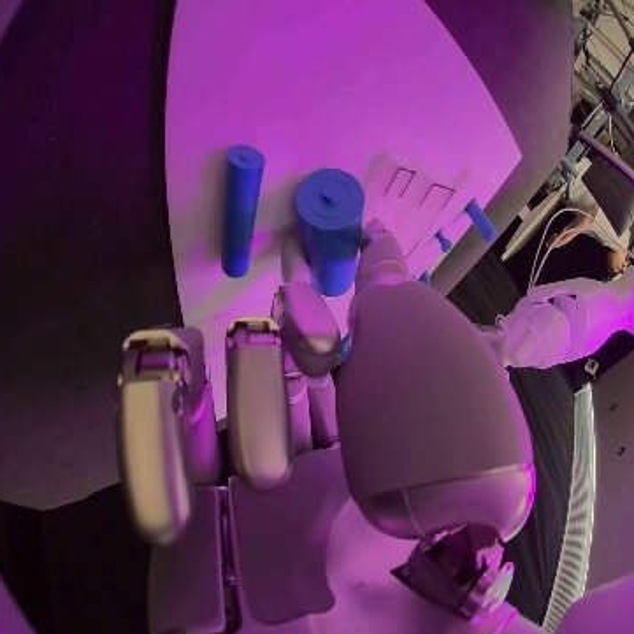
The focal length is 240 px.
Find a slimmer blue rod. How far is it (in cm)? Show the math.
Position in the image: (241, 208)
Edges: (234, 277), (247, 146)
Span in pixels = √((247 - 234)² + (277 - 146)²) = 132 px
Real span ≈ 4.8 cm
Depth = focal length × real span / span in pixels = 240 × 4.8 / 132 = 8.7 cm
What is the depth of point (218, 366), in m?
0.189
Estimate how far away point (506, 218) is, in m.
0.498
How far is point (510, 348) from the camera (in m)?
0.334
